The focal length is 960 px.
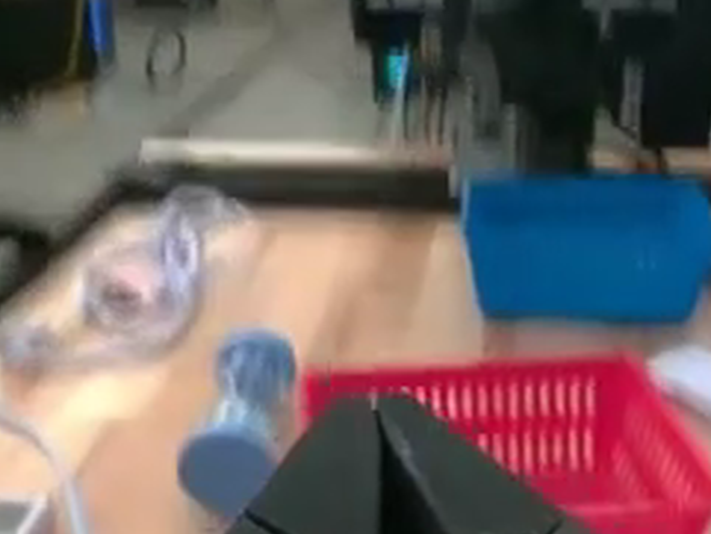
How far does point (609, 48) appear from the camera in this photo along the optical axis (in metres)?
0.543

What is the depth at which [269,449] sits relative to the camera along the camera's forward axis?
1.386 feet

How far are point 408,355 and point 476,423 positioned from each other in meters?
0.124

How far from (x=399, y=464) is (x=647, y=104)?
1.037m

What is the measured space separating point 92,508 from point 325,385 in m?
0.124

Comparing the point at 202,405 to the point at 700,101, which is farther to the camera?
the point at 700,101

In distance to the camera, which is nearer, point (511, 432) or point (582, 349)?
point (511, 432)

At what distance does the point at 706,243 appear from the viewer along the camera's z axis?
1.974ft

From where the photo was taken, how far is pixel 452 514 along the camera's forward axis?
0.251ft

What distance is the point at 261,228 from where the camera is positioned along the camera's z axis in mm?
754

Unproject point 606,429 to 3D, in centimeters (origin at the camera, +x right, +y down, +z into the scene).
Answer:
(11.3, 7.4, 44.4)

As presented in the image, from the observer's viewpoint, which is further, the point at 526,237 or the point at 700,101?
the point at 700,101

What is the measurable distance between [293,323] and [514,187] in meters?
0.177

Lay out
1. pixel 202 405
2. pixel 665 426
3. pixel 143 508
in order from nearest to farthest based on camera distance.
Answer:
pixel 665 426
pixel 143 508
pixel 202 405

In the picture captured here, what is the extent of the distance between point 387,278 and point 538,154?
0.536ft

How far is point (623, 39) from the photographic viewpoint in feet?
1.773

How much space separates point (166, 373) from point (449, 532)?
492 millimetres

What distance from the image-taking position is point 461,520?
0.247 ft

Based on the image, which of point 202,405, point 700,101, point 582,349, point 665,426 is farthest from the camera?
point 700,101

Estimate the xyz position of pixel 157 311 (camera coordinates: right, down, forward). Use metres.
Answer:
(-0.128, 0.028, 0.608)

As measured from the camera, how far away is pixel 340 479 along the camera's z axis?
0.269 feet

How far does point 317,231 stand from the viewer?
2.443 feet

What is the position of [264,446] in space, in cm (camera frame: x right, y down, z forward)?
(-4.1, 7.9, 42.0)
